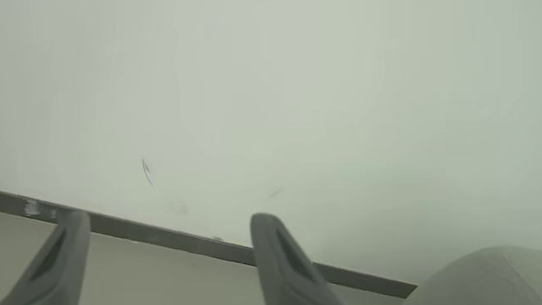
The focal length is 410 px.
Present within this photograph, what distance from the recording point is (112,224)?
821 mm

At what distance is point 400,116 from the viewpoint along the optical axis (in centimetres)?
84.7

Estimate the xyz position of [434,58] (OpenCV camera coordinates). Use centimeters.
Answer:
(27.9, -16.2, 80.5)

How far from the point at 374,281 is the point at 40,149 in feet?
2.74

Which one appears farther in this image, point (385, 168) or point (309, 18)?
point (385, 168)

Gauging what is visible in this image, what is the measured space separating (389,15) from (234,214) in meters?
0.46

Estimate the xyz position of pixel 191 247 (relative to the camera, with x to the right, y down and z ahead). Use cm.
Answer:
(-17.4, 21.2, 89.2)

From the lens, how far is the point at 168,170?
79.5 centimetres

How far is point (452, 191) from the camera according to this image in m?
0.96

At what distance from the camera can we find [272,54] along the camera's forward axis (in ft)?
2.42

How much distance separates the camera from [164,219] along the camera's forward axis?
0.85 metres

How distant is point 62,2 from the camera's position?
62.1 cm

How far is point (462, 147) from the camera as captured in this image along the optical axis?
0.91 meters

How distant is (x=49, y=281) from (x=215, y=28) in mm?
667

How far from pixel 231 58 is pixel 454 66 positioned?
39.8 cm

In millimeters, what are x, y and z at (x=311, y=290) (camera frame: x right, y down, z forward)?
(8, 26, 80)

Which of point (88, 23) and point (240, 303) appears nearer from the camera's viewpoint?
point (88, 23)

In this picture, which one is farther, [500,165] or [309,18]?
[500,165]

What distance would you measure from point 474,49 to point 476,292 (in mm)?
418

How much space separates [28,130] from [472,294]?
0.79 m

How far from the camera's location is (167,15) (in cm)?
67.0
